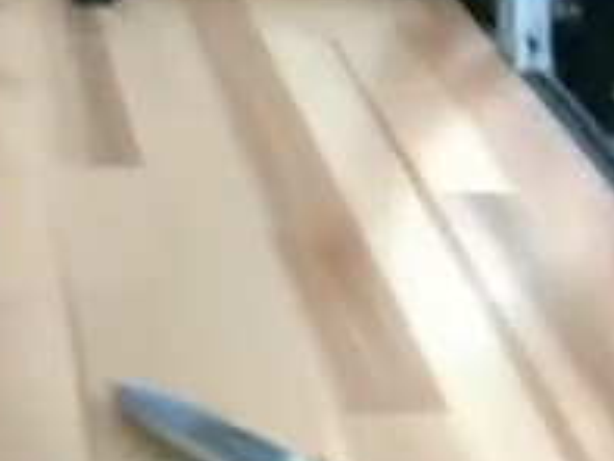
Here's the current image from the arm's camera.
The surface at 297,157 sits 496 millimetres from the camera.
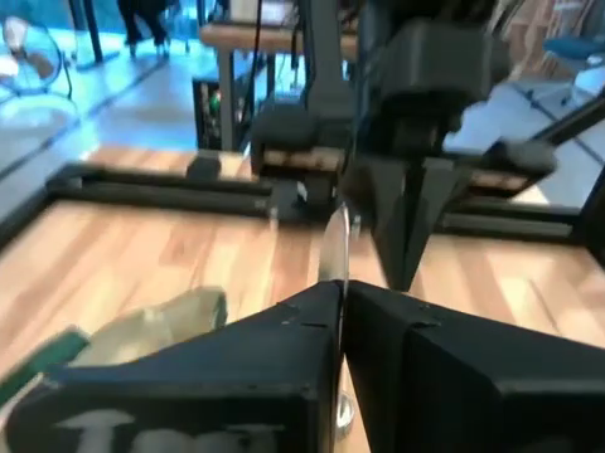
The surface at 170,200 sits 556 millimetres from the camera.
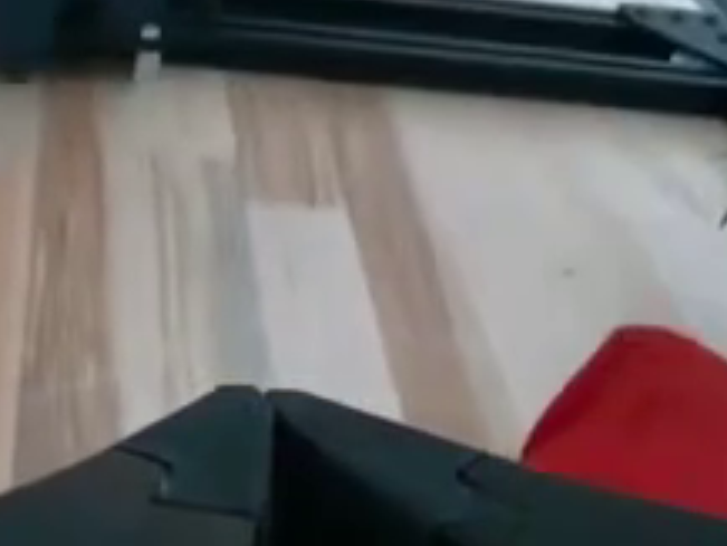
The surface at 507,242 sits 479 millimetres from the camera.
